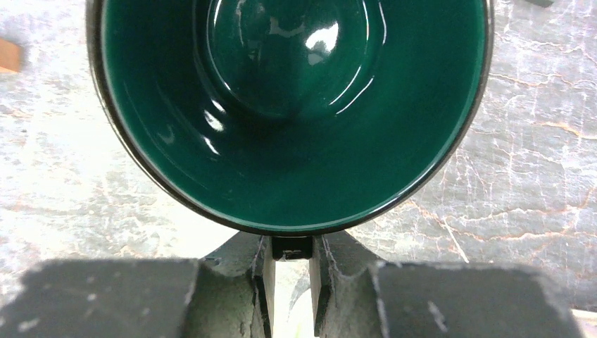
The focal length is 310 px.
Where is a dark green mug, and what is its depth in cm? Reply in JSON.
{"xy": [291, 105], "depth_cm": 13.9}
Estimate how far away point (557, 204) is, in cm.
25.5
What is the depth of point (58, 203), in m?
0.277
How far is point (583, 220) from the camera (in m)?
0.254
